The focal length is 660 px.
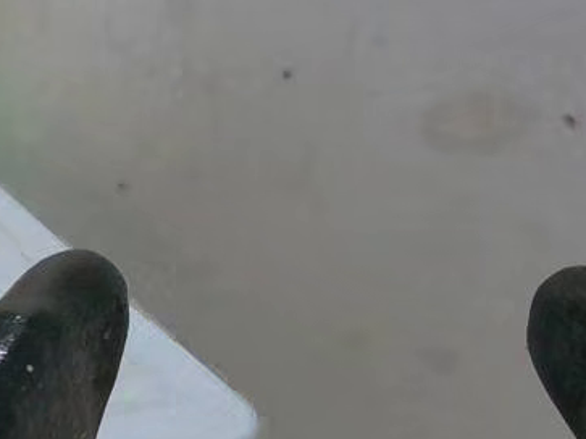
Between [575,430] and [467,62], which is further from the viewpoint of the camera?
[467,62]

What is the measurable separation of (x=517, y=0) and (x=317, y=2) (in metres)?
0.168

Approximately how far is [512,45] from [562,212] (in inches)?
4.37

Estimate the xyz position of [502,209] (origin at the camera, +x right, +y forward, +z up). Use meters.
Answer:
(0.138, 0.434, 0.007)

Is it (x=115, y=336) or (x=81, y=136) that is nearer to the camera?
(x=115, y=336)

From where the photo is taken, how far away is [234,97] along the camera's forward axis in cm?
59.9

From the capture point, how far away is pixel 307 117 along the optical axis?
21.32 inches

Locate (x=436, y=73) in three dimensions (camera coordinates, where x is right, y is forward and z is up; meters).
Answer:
(0.101, 0.461, 0.102)

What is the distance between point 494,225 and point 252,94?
24.9cm

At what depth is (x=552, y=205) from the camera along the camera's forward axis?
412 millimetres

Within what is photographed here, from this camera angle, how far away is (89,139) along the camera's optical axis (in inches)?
30.92

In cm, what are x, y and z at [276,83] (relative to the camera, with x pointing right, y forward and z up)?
(-1.3, 56.2, 11.6)

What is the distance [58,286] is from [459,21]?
0.416 m

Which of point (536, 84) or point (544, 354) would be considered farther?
point (536, 84)

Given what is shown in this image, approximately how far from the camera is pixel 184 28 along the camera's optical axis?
2.135 feet

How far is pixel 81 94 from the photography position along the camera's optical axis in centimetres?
79.3

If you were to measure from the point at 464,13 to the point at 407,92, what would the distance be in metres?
0.066

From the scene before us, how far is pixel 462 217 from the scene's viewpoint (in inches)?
17.85

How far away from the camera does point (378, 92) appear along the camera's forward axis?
0.494 m

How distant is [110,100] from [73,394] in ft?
2.364

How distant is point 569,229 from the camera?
0.405 meters

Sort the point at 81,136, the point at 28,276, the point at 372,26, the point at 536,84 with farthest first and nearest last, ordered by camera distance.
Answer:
the point at 81,136 → the point at 372,26 → the point at 536,84 → the point at 28,276

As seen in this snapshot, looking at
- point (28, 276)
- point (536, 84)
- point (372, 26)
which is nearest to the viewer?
point (28, 276)
